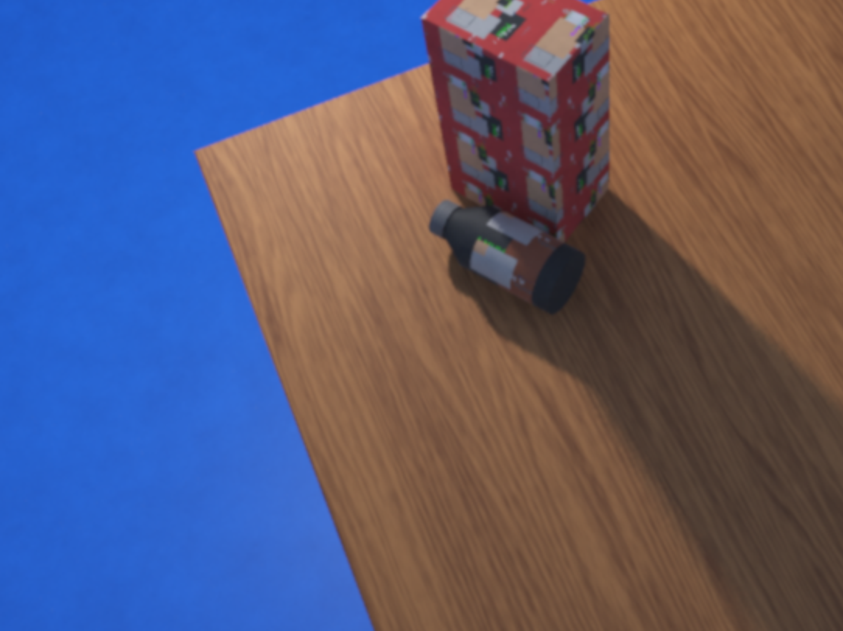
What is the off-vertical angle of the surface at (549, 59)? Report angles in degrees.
90
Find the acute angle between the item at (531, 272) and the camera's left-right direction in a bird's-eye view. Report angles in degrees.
36
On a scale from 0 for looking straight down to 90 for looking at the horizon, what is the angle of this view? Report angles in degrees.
31
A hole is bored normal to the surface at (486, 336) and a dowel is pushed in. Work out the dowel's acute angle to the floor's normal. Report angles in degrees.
0
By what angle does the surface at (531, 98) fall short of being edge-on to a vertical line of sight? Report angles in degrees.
0
